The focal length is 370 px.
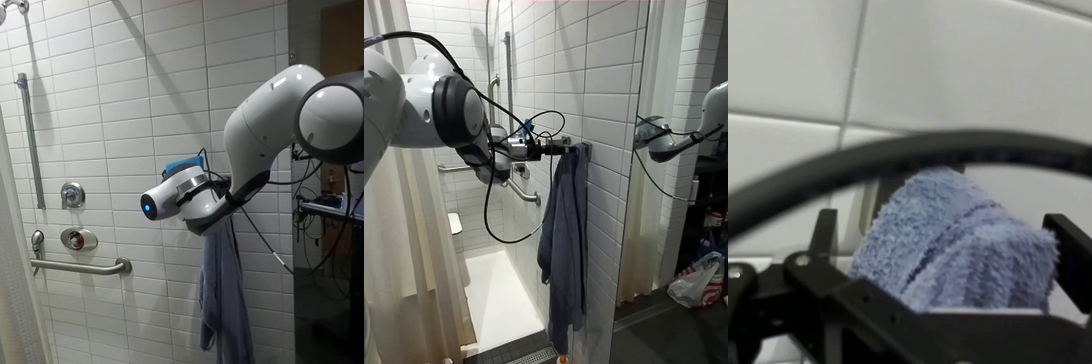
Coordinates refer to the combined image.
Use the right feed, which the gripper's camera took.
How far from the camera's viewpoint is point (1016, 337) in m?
0.089

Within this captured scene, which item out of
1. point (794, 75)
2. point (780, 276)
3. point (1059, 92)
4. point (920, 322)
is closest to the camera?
point (920, 322)

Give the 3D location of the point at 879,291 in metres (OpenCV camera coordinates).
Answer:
(-0.008, 0.027, 0.092)

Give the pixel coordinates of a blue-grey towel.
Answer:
(947, 248)

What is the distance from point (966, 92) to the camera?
0.666 ft

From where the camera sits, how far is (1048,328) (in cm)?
9.3

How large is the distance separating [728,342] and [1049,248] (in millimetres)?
115

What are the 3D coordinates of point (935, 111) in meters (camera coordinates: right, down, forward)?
(0.013, -0.038, 0.202)

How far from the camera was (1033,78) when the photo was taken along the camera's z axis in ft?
0.702

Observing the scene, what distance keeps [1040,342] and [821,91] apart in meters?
0.138

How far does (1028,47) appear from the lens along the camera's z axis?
0.673ft

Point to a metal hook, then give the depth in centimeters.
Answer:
(870, 207), 21.0 centimeters

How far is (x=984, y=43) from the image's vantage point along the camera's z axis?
0.195m

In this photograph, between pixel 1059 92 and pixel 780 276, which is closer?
pixel 780 276

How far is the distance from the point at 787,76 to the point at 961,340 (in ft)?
0.447

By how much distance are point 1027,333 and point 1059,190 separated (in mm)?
188

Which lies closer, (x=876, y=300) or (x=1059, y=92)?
(x=876, y=300)

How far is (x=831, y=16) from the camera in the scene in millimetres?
162

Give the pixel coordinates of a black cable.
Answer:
(978,146)

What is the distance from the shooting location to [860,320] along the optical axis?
0.268 ft
